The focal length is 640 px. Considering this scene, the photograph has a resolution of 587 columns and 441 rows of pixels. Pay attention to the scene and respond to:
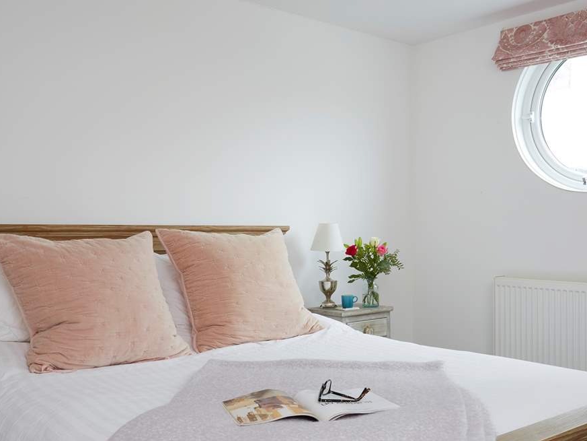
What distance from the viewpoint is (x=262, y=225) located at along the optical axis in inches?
138

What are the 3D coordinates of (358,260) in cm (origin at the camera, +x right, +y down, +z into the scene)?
(37, 23, 355)

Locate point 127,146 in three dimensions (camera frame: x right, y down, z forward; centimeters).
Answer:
(-77, -35, 304)

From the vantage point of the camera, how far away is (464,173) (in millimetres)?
3886

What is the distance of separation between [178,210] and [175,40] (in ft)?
2.74

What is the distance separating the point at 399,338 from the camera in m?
4.15

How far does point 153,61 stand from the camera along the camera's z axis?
3.12m

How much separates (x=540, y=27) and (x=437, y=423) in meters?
2.68

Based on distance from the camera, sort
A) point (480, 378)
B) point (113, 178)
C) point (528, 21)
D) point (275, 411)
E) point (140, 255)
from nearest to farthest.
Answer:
point (275, 411)
point (480, 378)
point (140, 255)
point (113, 178)
point (528, 21)

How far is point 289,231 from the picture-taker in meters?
3.62

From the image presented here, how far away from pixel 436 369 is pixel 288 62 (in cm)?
218

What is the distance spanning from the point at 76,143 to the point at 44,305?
0.95m

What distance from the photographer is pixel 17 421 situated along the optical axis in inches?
67.3

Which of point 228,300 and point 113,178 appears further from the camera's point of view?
point 113,178

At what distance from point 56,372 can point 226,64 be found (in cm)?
188

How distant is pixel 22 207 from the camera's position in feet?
9.06

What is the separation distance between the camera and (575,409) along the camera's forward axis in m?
1.58

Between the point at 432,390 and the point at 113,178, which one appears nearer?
the point at 432,390

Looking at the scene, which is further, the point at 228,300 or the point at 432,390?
the point at 228,300

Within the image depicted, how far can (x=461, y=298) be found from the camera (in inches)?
153

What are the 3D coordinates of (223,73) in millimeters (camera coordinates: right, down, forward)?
(-363, -769, 3361)

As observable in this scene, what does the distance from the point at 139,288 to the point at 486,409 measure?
1324 mm

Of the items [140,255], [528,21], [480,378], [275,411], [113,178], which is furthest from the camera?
[528,21]
